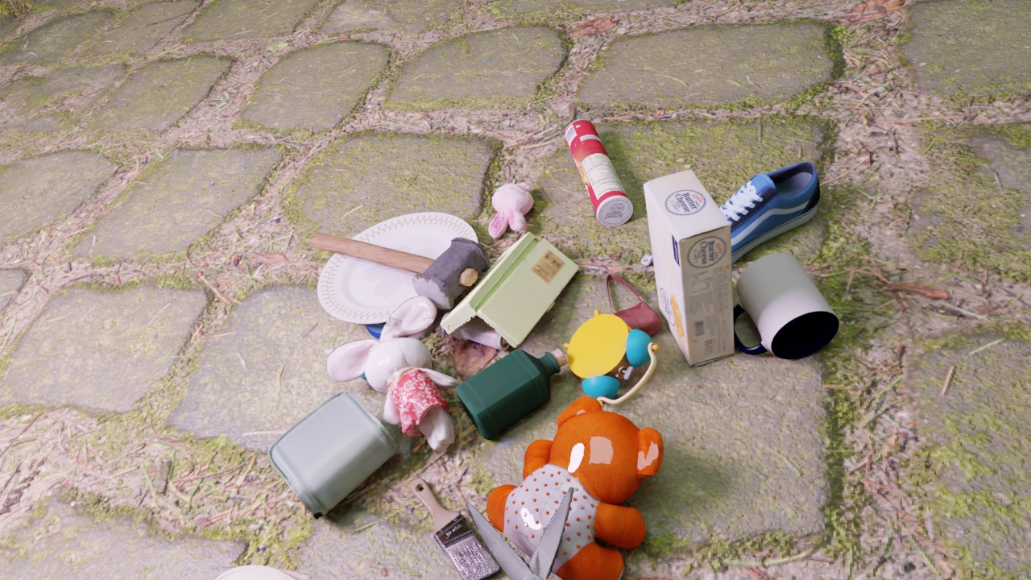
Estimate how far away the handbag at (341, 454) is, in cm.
85.7
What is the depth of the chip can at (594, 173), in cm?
111.7
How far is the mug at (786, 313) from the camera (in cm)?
85.3
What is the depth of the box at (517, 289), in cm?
96.1
